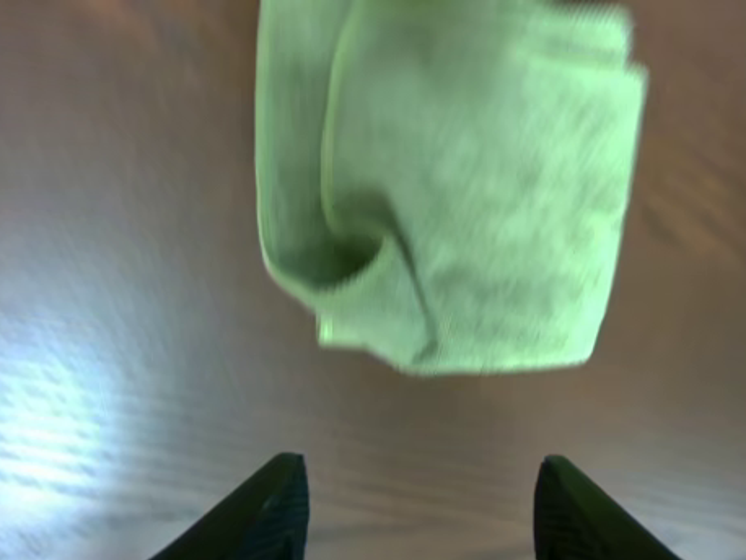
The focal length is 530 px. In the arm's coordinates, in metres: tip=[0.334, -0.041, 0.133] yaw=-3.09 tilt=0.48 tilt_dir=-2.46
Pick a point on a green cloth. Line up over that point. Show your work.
Green cloth: pixel (450, 108)
Where the gripper would land: (283, 315)
Gap right in the image ≈ 0.067 m
Gap up in the image ≈ 0.086 m
Image right, in the arm's axes = (cos(yaw), sin(yaw)) = (cos(-3.09), sin(-3.09)) = (-0.999, -0.052)
Image up, in the arm's axes = (-sin(yaw), cos(yaw)) = (0.052, -0.999)
Move = gap right × image right + gap up × image up = 0.067 × (-0.999, -0.052) + 0.086 × (0.052, -0.999) = (-0.062, -0.089) m
New position = tip + move = (0.334, -0.041) + (-0.062, -0.089) = (0.272, -0.130) m
Length of the move = √((-0.062)² + (-0.089)²) = 0.108 m
Lined up already (within 0.02 m)? 0.108 ≥ 0.02, so no
